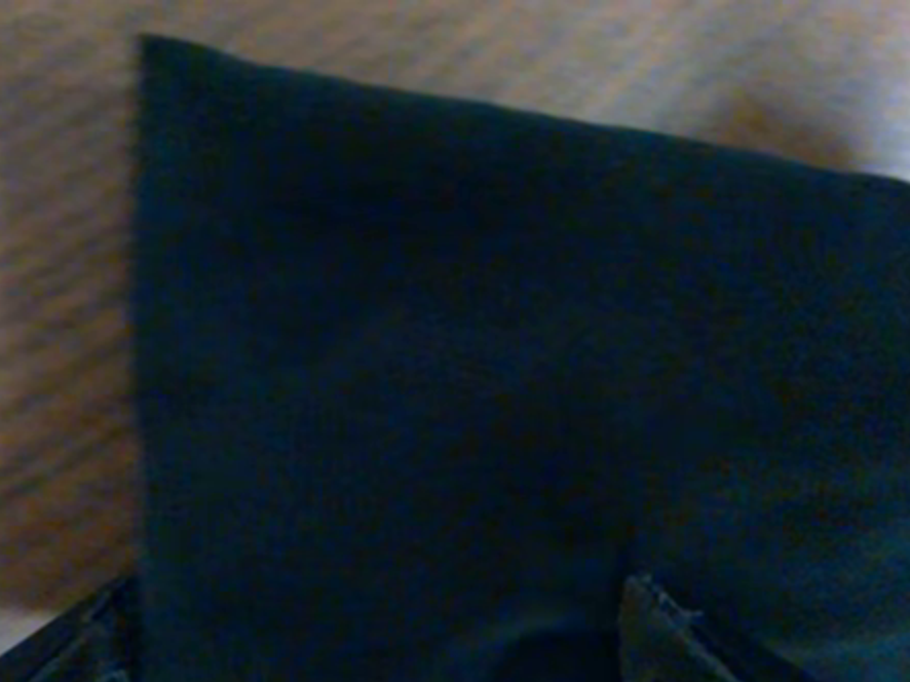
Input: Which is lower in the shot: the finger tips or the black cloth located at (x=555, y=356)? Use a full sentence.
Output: The finger tips are lower in the shot.
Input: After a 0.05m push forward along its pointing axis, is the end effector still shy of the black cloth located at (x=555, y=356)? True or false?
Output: False
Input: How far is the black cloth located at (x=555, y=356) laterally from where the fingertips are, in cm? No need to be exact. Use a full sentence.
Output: Lining my fingers up with the black cloth located at (x=555, y=356) takes a sideways move of 3cm right.
